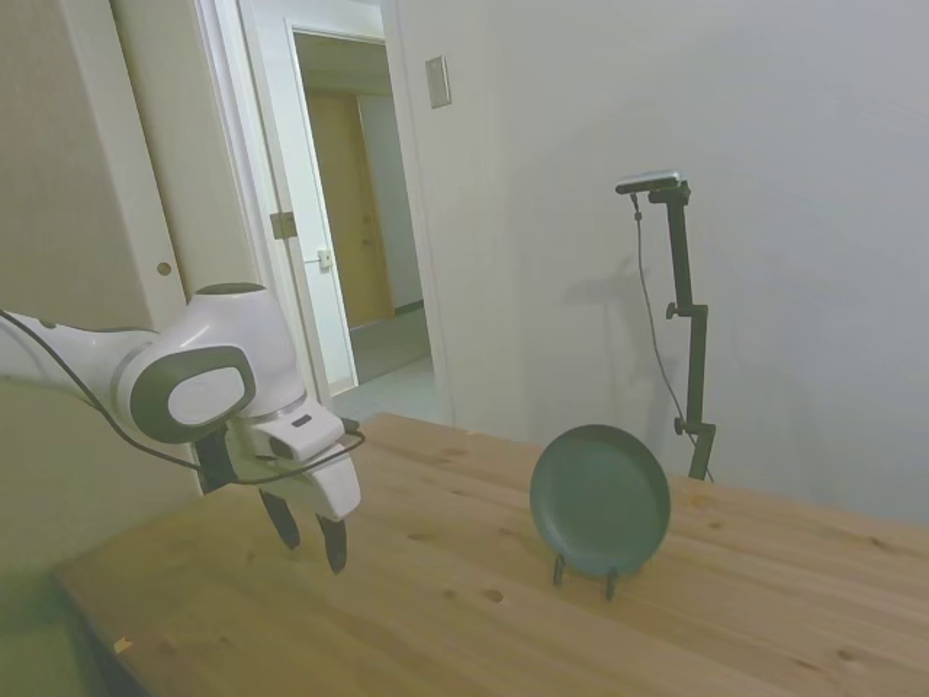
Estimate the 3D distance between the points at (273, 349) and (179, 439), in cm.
12.1
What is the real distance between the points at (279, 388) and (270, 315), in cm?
7.7
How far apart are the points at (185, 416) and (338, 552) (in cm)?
26.0
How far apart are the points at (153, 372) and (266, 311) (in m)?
0.12
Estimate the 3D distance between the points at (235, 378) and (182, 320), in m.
0.08
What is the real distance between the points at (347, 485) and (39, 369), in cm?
30.5
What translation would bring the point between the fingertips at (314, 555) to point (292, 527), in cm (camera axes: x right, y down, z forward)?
-3.2, -2.8, 1.8
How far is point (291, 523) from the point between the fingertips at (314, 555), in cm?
5.1
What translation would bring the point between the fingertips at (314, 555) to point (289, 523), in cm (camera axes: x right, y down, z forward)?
-3.5, -3.5, 1.4
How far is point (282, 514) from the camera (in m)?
0.71
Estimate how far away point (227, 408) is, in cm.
53.4
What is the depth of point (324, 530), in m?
0.64
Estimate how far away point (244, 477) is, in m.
0.70
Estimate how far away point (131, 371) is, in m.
0.51
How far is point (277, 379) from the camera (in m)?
0.59
